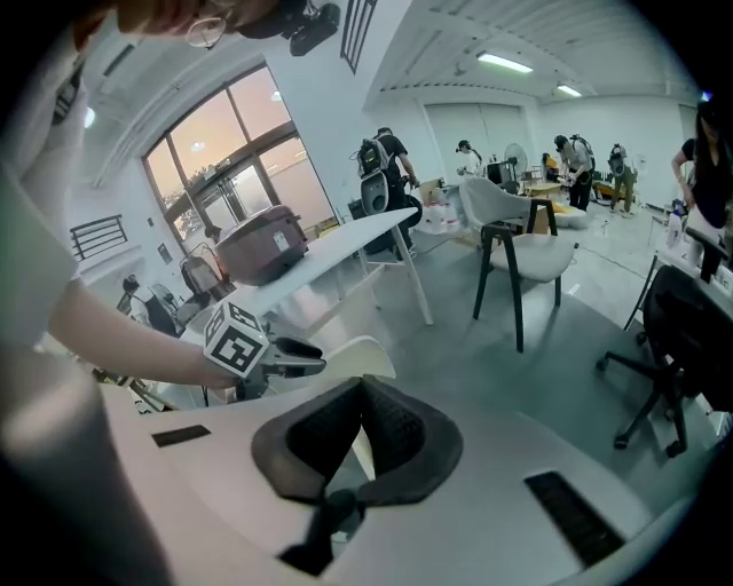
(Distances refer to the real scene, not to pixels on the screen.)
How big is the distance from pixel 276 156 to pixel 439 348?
13.109 feet

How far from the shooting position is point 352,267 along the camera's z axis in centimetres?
266.0

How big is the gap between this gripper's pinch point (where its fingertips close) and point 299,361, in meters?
0.200

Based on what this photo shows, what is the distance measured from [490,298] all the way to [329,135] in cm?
352.4

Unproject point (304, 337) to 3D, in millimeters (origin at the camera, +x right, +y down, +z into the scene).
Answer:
(-285, 227, 792)

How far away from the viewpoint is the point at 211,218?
9.172 ft

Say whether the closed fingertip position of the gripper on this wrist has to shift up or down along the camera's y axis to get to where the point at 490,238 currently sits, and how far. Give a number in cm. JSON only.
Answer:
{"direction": "up", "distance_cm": 26.5}

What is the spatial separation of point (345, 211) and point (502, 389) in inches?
132.29

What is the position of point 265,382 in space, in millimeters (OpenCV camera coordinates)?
(-151, 143, 227)

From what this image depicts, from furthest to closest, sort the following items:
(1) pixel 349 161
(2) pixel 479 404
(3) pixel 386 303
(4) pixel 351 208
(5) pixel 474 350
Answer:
1. (1) pixel 349 161
2. (4) pixel 351 208
3. (3) pixel 386 303
4. (5) pixel 474 350
5. (2) pixel 479 404

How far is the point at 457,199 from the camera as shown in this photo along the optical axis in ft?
9.102

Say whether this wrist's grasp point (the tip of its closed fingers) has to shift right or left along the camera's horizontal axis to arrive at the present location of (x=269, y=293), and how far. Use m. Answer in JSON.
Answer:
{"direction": "left", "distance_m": 0.277}

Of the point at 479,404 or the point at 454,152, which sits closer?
the point at 479,404

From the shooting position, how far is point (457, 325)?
1008 mm

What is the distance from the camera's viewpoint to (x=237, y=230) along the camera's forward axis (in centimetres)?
43.4

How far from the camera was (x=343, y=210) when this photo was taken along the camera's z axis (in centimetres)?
313.7

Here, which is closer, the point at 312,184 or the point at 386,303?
the point at 386,303

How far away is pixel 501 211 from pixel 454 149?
3424 mm

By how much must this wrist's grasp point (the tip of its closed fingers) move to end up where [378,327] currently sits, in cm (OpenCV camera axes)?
(11.9, 23.5, 117.9)

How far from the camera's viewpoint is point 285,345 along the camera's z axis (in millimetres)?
303

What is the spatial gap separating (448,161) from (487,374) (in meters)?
3.965

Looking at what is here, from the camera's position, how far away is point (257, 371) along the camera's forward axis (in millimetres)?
215

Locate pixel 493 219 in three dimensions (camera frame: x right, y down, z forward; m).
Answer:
(0.719, -0.392, 0.795)

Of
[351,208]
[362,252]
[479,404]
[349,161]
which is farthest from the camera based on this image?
[349,161]

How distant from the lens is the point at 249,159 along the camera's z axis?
251.3 cm

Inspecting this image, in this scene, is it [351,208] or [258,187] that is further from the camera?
[258,187]

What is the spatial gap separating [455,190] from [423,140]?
1.222 metres
